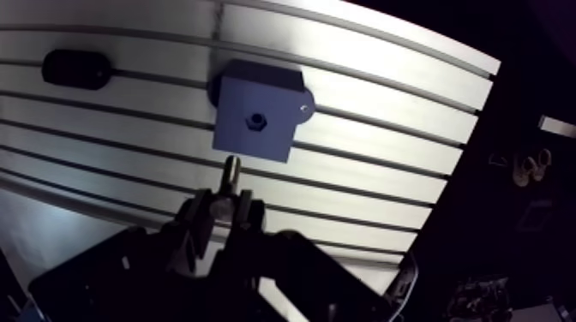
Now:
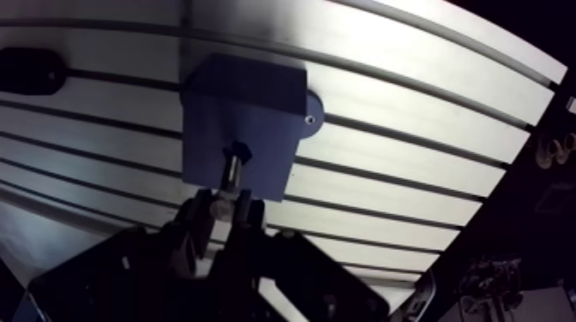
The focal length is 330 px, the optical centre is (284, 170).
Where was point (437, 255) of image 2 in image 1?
[415, 234]
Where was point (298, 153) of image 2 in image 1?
[295, 138]
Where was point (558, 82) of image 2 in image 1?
[495, 74]
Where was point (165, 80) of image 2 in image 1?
[196, 80]
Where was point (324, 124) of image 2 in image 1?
[315, 113]
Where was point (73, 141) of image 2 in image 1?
[107, 133]
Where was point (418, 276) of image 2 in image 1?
[401, 257]
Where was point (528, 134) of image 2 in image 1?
[477, 118]
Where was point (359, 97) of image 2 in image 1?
[340, 91]
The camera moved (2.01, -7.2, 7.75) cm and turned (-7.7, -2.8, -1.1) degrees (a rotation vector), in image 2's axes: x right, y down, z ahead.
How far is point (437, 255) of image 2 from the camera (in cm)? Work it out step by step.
Same point in image 1: (415, 234)
Lens distortion: too large to triangulate
Estimated depth: about 38.9 cm
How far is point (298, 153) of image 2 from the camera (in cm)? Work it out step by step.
Same point in image 1: (295, 138)
Lens distortion: small
Without the rotation = (295, 138) rotated by (7.7, 2.8, 1.1) degrees = (313, 93)
Disparity in y = 93 - 153 = -60 px
Pixels from centre = 93 - 170 = -77 px
Depth = (focal length * move down - pixels from centre * move ahead) / disparity = (330 * (-7.2) - (-77) * 7.75) / (-60) = (-2376 - (-596.75)) / (-60) = -1779.25 / (-60) = 29.7 cm
